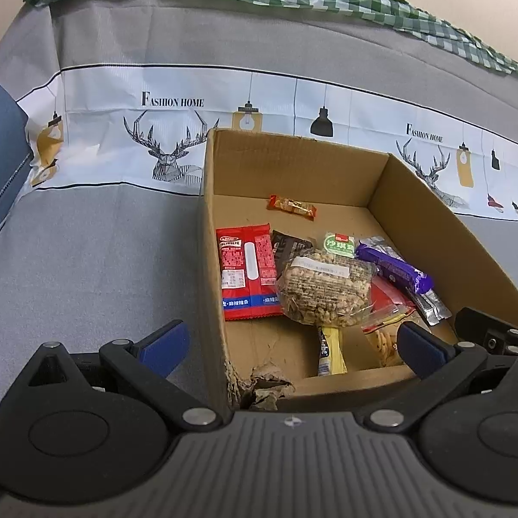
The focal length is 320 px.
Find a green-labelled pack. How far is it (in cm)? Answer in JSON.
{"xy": [339, 244], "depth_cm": 38.4}
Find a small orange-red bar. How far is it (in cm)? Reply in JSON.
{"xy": [291, 205], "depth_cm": 45.2}
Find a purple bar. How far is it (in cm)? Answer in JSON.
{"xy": [392, 267], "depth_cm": 36.8}
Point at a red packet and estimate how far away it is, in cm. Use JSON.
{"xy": [245, 275], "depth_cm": 31.5}
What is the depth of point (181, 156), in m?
0.568
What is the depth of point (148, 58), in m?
0.492
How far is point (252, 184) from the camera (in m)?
0.456
